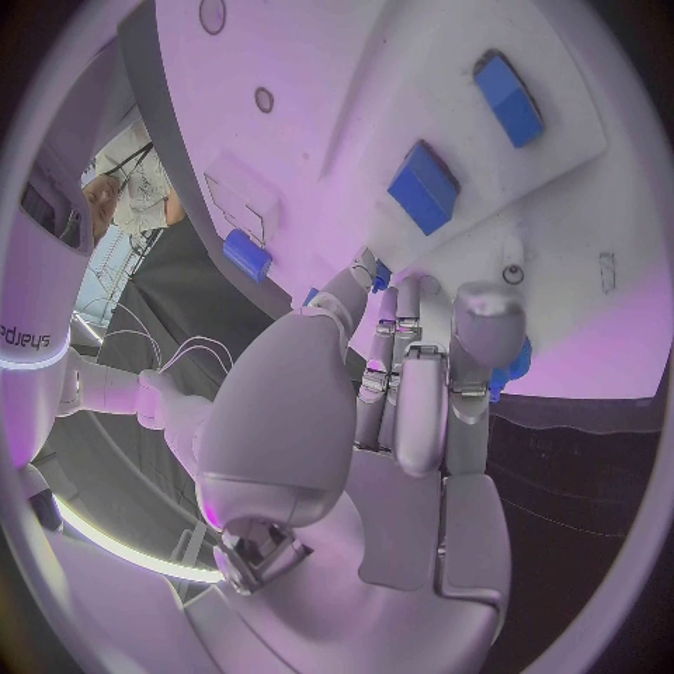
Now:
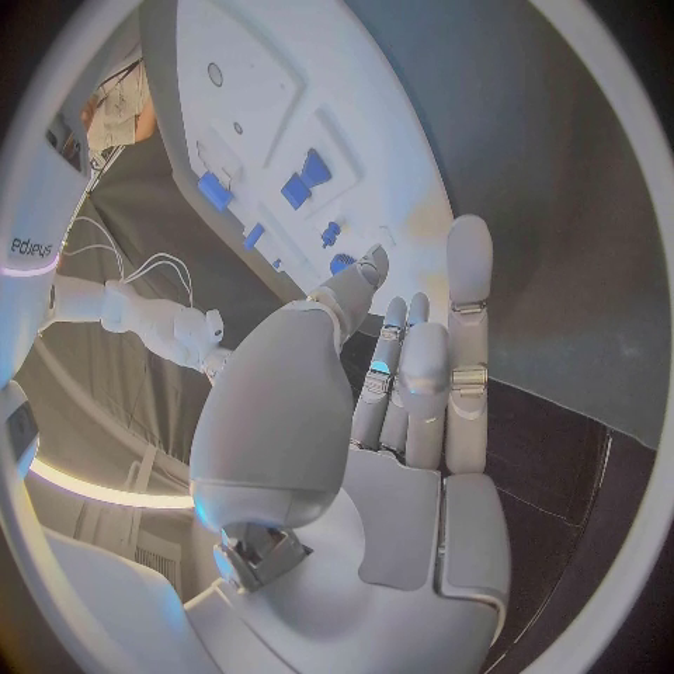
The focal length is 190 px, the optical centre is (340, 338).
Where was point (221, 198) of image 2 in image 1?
[255, 263]
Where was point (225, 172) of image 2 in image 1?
[253, 212]
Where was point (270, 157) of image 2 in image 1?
[336, 143]
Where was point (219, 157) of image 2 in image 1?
[241, 190]
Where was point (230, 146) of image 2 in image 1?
[257, 168]
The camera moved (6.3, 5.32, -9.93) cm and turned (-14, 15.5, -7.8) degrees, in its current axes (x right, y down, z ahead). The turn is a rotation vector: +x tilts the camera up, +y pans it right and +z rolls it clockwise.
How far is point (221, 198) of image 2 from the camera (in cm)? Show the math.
Same point in image 1: (255, 263)
Lens distortion: too large to triangulate
Depth by eye ≈ 26.1 cm
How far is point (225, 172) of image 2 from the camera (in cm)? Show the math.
Same point in image 1: (253, 212)
Lens distortion: too large to triangulate
Depth by eye ≈ 18.3 cm
